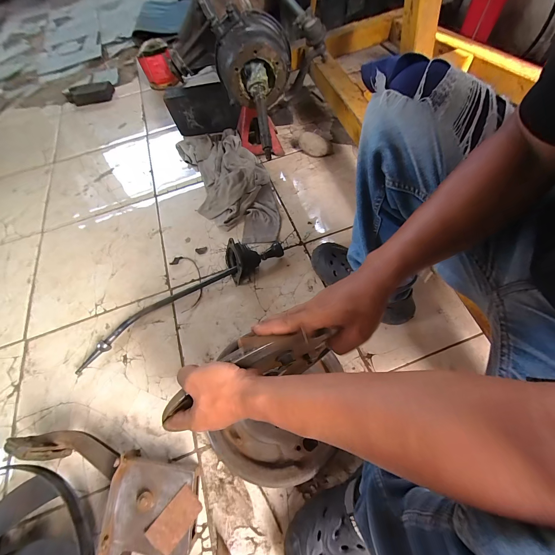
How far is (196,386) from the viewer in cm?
26.8

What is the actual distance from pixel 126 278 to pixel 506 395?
32.05 inches

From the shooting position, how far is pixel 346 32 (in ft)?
3.010

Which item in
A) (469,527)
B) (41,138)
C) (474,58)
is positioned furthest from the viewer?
(41,138)

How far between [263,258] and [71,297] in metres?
0.548

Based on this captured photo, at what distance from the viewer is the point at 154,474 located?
460 millimetres

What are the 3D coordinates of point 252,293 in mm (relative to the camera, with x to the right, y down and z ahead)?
(-68, 42, 700)

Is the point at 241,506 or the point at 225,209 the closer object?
the point at 241,506

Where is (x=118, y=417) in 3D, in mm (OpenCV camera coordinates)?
(-351, 310, 571)

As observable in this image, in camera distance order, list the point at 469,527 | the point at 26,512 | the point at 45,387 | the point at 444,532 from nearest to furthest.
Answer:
the point at 469,527 < the point at 444,532 < the point at 26,512 < the point at 45,387

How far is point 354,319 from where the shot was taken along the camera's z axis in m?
0.278

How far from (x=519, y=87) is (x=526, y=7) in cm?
36.8

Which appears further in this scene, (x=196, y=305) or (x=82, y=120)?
(x=82, y=120)

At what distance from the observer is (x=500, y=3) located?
0.817m

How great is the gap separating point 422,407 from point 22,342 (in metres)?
0.891

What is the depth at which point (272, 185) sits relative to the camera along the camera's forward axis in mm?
870

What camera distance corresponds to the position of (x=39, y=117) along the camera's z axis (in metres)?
1.129

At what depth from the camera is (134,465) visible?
0.462 meters

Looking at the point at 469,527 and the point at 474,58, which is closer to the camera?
the point at 469,527

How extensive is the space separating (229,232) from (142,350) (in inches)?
16.03

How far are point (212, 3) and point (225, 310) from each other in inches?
32.99

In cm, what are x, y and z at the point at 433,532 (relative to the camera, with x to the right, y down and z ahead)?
(13.1, 21.4, 21.7)

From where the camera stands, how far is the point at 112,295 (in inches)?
27.92
